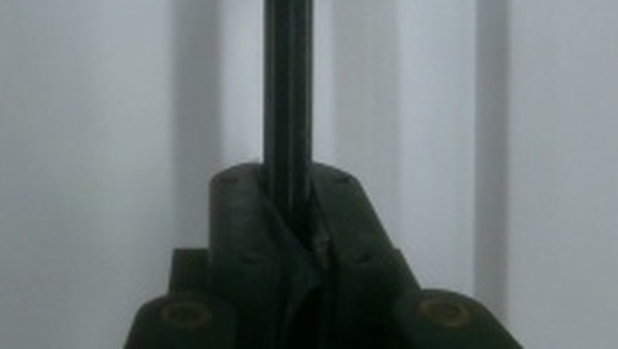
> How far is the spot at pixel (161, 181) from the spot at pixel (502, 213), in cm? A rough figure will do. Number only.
16
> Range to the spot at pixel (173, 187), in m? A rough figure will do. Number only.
0.27
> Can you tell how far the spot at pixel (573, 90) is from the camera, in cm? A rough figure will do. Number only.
31
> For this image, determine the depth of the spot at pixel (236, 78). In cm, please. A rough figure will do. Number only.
27
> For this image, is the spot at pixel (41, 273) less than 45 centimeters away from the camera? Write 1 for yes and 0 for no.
1
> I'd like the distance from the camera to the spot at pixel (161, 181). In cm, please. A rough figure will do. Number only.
26
